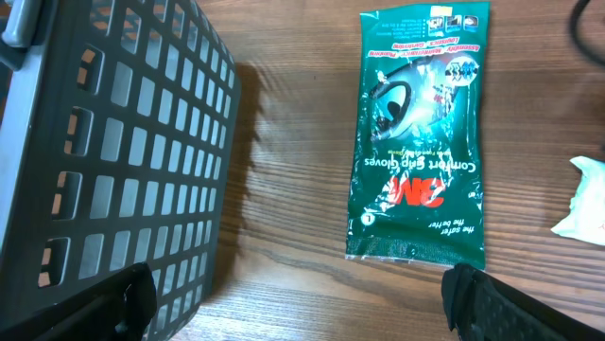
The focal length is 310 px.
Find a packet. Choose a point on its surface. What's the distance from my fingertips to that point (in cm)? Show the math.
Where the fingertips would meet: pixel (300, 280), depth ~ 9.5 cm
Packet: pixel (417, 186), depth ~ 33.1 cm
Forward = object depth - fingertip depth = 33.1 - 9.5 = 23.6 cm
Right of the fingertips ~ 12.4 cm
Down from the fingertips ~ -1.8 cm
Total distance = sqrt(forward**2 + right**2 + down**2) = sqrt(23.6**2 + 12.4**2 + (-1.8)**2) = 26.7 cm
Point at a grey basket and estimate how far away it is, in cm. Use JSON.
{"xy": [123, 99], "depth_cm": 19.7}
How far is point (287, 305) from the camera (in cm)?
36.8
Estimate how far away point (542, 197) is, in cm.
31.4
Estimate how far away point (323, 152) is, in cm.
37.8
